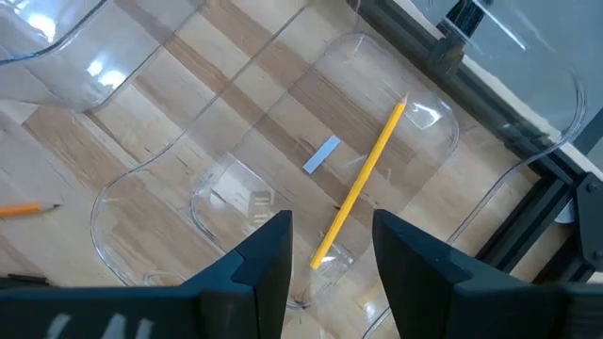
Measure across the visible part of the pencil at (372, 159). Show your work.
Physical span ≈ 17.8 cm
Edge pixels: (313, 267), (408, 94)
Span in pixels = √((408 - 313)² + (267 - 94)²) = 197 px
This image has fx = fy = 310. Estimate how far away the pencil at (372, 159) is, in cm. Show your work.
Distance = focal length × physical span / span in pixels = 310 × 17.8 / 197 = 28.0 cm
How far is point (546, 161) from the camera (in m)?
0.269
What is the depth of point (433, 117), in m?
0.281
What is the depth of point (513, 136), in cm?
27.3
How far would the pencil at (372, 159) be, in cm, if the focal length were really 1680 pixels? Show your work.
Distance = focal length × physical span / span in pixels = 1680 × 17.8 / 197 = 151.8 cm
